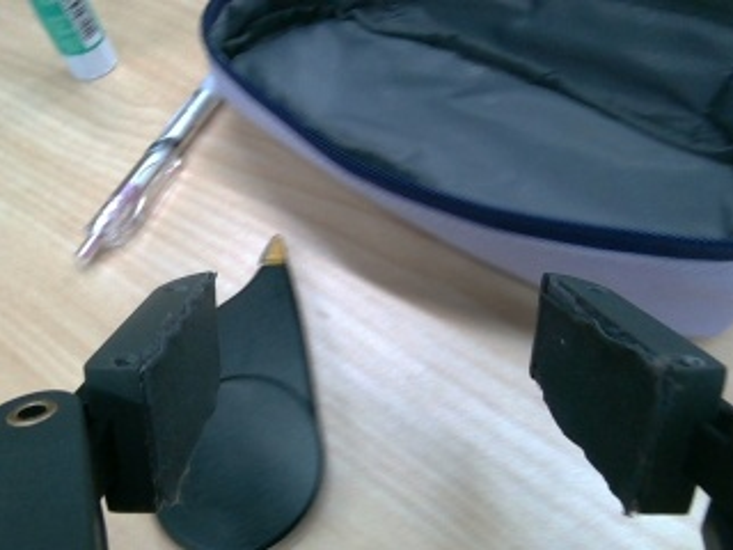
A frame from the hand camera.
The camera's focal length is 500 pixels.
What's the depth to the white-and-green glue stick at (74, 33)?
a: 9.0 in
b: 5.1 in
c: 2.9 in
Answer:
a: 9.0 in
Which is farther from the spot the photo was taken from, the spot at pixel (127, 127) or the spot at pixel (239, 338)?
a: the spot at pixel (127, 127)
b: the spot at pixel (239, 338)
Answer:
a: the spot at pixel (127, 127)
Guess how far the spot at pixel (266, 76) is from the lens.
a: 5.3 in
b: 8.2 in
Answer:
b: 8.2 in
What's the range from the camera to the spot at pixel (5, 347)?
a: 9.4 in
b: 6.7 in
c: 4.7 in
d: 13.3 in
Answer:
b: 6.7 in
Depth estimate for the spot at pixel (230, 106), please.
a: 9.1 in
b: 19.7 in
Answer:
a: 9.1 in
